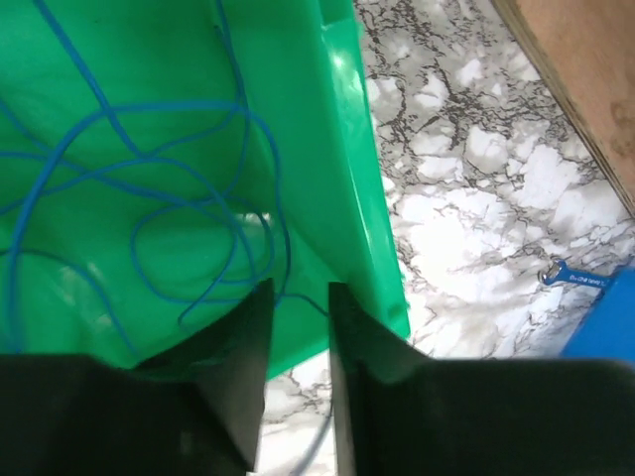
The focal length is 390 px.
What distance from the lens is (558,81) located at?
21.0 centimetres

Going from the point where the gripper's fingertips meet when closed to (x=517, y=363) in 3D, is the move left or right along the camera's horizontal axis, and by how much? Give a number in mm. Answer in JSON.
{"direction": "right", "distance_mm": 24}

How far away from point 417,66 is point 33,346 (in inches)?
8.02

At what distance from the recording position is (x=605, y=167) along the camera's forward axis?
271 millimetres

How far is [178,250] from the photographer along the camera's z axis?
16.6cm

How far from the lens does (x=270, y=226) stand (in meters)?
0.179

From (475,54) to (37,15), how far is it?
17.9cm

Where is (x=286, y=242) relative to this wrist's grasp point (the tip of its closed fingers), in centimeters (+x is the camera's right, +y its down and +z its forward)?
(-1.0, -1.9, 3.5)

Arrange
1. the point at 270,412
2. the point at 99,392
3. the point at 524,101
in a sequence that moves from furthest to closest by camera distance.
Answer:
the point at 270,412 → the point at 524,101 → the point at 99,392

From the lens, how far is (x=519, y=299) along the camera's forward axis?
0.315 meters

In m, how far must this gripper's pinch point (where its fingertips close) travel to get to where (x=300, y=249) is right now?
0.038

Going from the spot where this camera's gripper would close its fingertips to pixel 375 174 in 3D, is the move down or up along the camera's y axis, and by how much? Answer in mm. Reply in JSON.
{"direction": "up", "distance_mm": 36}

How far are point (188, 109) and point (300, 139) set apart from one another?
5.5cm

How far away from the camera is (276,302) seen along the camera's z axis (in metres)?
0.187

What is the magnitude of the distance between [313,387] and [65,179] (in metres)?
0.184

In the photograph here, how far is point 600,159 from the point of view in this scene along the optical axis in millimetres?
265

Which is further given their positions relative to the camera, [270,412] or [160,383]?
[270,412]

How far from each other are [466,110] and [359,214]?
0.447 feet

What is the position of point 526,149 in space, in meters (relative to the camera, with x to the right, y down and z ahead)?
(0.127, -0.057, 0.237)

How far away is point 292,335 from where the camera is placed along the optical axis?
180 millimetres

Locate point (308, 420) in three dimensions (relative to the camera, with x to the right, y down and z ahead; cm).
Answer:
(-0.8, 12.2, 26.6)

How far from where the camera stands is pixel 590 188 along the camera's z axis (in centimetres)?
28.7

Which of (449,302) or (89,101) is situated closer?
(89,101)

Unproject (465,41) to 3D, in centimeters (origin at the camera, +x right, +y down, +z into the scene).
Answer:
(7.0, -9.6, 18.4)

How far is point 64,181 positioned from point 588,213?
13.56 inches

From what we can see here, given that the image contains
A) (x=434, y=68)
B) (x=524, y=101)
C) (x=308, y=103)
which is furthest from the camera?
(x=524, y=101)

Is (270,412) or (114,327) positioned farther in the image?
(270,412)
